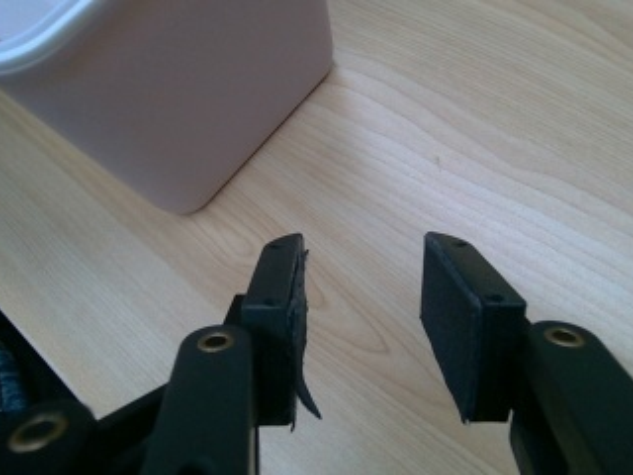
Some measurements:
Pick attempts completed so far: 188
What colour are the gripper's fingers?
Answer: Black
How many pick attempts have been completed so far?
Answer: 188 pick attempts
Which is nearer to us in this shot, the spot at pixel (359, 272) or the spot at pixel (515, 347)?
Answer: spot at pixel (515, 347)
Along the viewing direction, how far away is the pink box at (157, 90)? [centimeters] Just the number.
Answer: 17.8
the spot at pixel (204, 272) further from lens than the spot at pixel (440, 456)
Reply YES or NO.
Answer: YES.
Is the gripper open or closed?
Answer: The gripper is open.
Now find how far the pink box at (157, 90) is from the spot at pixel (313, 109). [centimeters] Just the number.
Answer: 11.4
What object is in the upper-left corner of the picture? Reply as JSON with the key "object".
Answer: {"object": "plastic container"}
